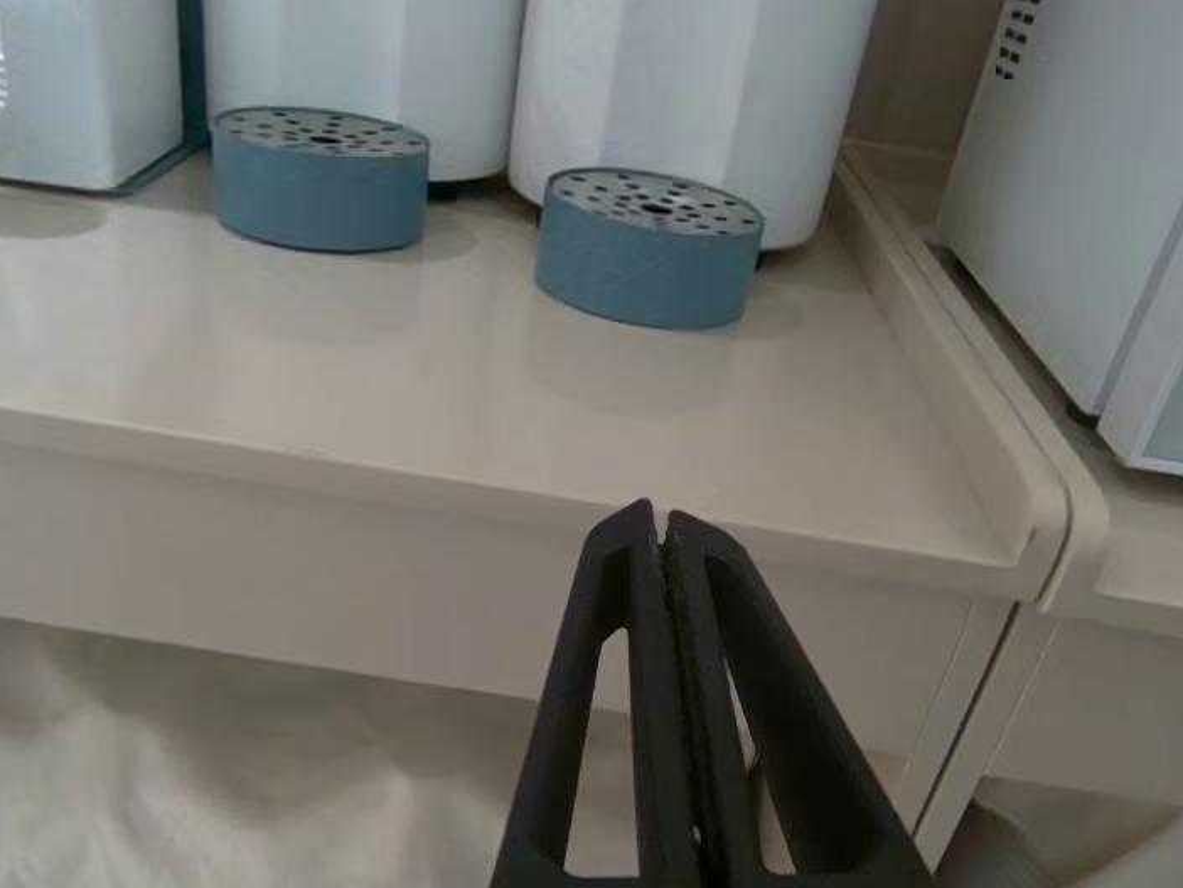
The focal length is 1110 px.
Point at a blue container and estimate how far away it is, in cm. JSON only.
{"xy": [321, 171], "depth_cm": 56.8}
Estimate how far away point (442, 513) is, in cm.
41.0
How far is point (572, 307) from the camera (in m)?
0.57
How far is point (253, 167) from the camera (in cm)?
57.2
